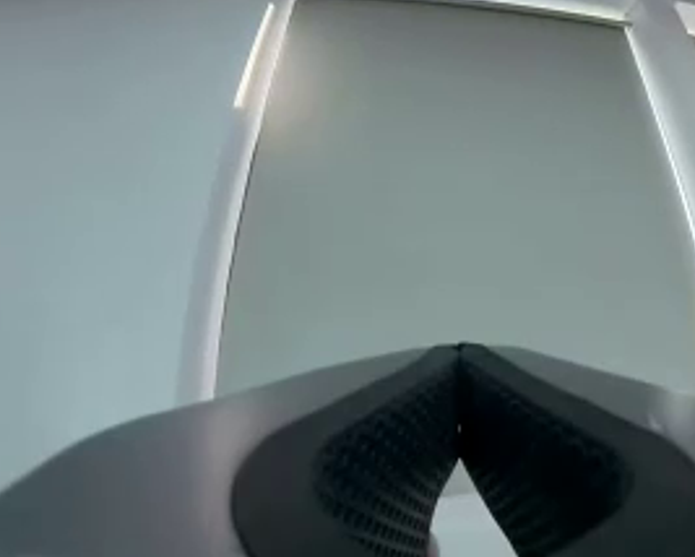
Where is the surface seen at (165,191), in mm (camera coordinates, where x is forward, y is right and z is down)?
(1011, -480, -203)

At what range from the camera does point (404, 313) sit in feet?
3.538

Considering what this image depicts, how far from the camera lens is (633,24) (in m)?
1.186

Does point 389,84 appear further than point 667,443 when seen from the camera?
Yes

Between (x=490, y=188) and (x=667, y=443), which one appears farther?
(x=490, y=188)

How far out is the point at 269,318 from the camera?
43.72 inches

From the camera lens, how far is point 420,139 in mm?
1191

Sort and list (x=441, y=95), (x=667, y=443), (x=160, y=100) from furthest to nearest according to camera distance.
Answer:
(x=441, y=95)
(x=160, y=100)
(x=667, y=443)

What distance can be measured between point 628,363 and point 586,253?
35.2cm

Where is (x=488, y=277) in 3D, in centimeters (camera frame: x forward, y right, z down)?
(107.5, 39.0, 0.8)

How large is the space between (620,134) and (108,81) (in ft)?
5.913

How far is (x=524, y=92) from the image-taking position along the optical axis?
1.202m

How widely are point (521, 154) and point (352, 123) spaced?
0.578 meters

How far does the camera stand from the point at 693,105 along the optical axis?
3.202 feet

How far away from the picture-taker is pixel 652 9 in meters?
1.082

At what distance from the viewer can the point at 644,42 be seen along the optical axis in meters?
1.148

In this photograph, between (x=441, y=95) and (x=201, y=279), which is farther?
(x=441, y=95)

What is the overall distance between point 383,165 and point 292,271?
420 millimetres

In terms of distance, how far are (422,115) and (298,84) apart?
0.460 metres

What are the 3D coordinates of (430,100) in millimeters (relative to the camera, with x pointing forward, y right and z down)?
(1223, 270, -605)

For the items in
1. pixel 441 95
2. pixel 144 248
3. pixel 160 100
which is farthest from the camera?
pixel 441 95

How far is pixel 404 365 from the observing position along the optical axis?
0.356 feet

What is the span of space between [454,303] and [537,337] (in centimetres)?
25.3
